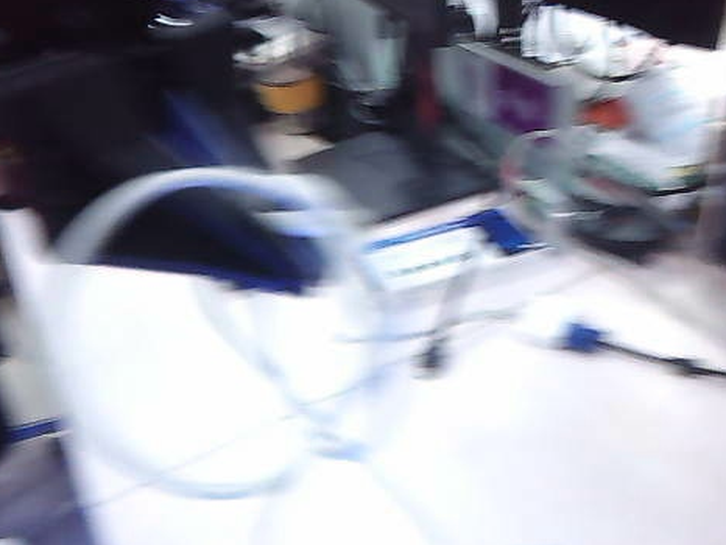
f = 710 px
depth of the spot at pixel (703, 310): 27.3 inches.
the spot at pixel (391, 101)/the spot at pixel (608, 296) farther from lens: The spot at pixel (391, 101).
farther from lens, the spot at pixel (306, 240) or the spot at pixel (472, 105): The spot at pixel (472, 105).
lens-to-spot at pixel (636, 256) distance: 29.6 inches.
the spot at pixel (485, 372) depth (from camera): 25.7 inches.
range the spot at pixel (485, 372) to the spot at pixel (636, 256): 9.2 inches.
